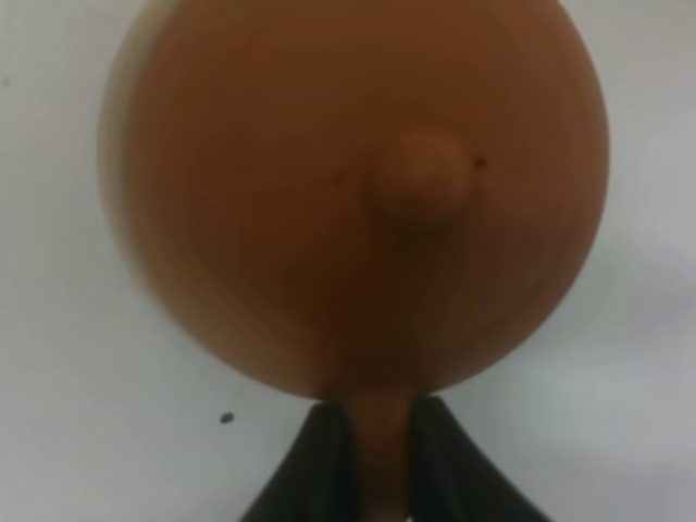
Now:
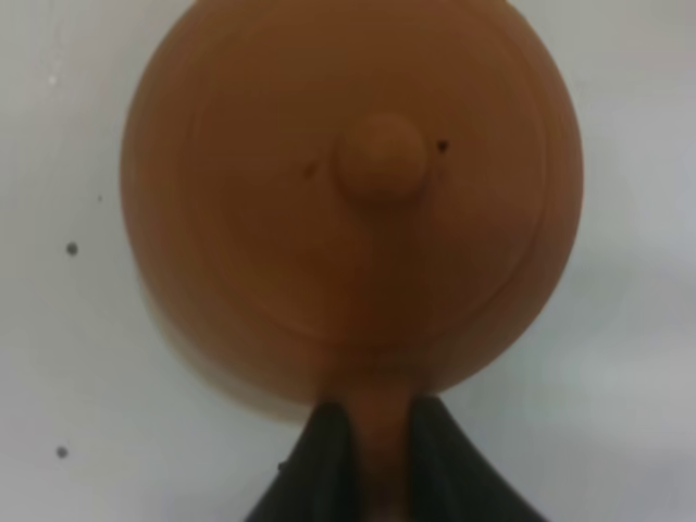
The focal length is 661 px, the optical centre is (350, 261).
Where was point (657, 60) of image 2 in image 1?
out of view
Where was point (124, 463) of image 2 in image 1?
[49, 415]
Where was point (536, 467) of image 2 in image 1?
[539, 432]
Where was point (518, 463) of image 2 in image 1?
[518, 428]
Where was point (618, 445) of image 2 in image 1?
[630, 410]
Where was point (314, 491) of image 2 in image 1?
on the gripper
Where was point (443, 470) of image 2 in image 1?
on the gripper
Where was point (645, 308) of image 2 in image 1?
[668, 254]
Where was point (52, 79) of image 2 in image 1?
out of view
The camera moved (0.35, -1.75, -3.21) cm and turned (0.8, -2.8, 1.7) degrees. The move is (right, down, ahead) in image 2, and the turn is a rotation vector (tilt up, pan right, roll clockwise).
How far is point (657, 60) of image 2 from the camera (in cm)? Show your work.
In image 1: out of view, so can't triangulate
Depth by eye: about 21.2 cm
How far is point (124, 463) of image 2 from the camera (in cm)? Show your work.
In image 1: (49, 415)
Lens distortion: small
With the camera's turn undone = (49, 415) rotated by (-0.8, 2.8, -1.7) degrees = (91, 430)
Parallax in x = 91 - 124 = -33 px
Pixels from centre = 91 - 350 = -259 px
Depth = (focal length * move right - pixels from centre * move ahead) / parallax = (661 * 0.35 - (-259) * (-3.21)) / (-33) = (231.35 - 831.39) / (-33) = -600.04 / (-33) = 18.2 cm
